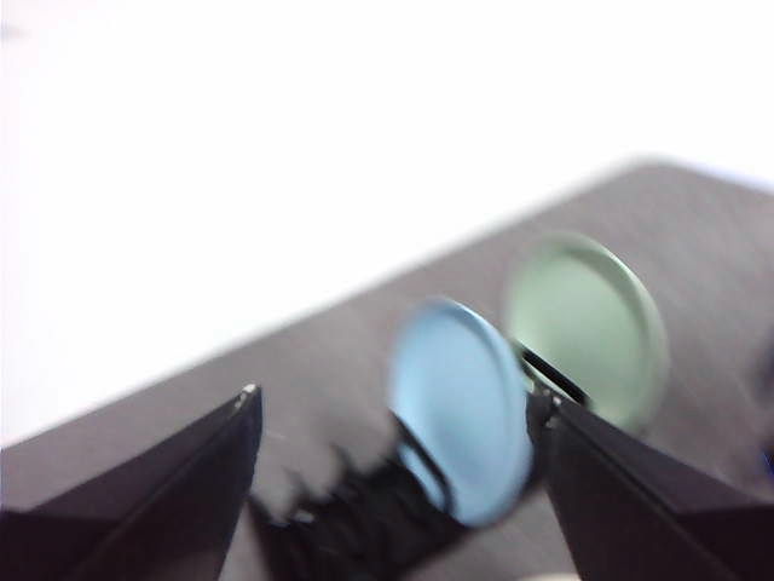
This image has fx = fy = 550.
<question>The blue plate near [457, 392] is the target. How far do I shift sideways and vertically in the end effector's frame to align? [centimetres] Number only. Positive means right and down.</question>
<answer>6, 22</answer>
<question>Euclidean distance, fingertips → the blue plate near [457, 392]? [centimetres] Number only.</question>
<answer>43</answer>
